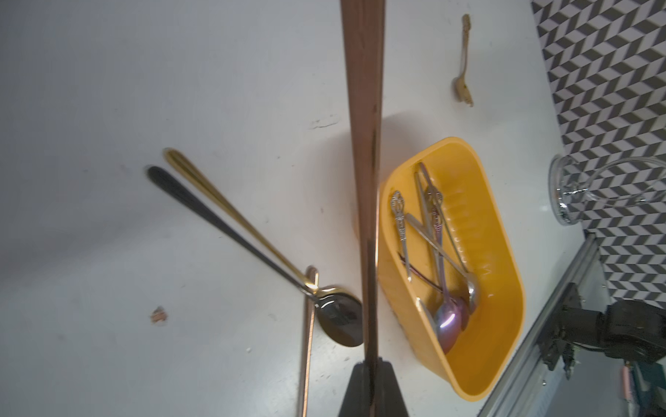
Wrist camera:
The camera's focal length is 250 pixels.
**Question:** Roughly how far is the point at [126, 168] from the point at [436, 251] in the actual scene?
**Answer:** roughly 31.5 cm

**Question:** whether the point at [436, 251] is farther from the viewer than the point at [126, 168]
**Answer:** yes

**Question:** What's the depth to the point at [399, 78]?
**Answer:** roughly 33.4 cm

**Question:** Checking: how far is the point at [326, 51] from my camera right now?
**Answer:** roughly 28.8 cm

